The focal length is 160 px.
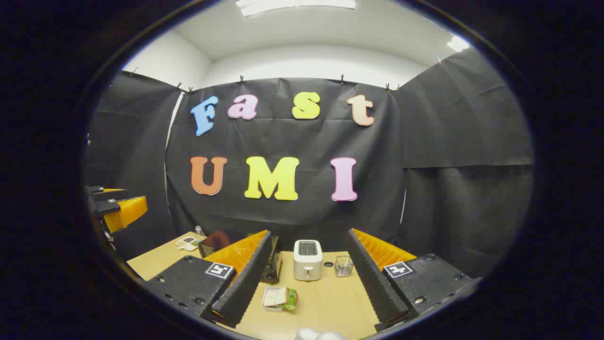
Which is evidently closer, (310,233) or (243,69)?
(310,233)

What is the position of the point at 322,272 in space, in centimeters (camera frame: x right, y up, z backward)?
(9.3, -56.9, -61.3)

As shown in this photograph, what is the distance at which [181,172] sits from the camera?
3.169 feet

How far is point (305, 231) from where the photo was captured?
918mm

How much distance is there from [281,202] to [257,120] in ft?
2.185

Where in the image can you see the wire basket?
[344, 266]

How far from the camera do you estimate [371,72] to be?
1012 millimetres

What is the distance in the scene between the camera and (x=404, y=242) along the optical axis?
0.794m

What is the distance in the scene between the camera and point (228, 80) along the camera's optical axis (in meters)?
1.075

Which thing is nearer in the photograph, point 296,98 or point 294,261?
point 294,261

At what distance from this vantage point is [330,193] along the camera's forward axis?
3.079 feet

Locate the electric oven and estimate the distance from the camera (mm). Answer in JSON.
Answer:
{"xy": [271, 267], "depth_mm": 487}

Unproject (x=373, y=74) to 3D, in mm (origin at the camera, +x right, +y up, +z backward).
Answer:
(644, 1045, -1009)

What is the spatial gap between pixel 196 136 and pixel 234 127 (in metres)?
0.372

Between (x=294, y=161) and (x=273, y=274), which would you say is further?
(x=294, y=161)

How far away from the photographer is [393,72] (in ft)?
3.289

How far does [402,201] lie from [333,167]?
598 millimetres

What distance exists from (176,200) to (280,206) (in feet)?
3.202

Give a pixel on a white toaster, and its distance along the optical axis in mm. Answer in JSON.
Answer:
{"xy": [307, 259], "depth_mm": 529}

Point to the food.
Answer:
(279, 298)

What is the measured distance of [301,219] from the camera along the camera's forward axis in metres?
0.926
